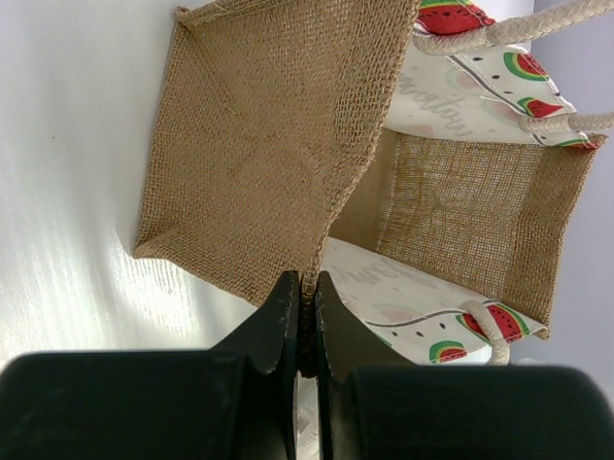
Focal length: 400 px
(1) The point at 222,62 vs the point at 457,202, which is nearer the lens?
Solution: the point at 222,62
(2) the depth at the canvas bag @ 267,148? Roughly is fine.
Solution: 170 millimeters
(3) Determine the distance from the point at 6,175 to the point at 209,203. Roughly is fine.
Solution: 91 millimeters
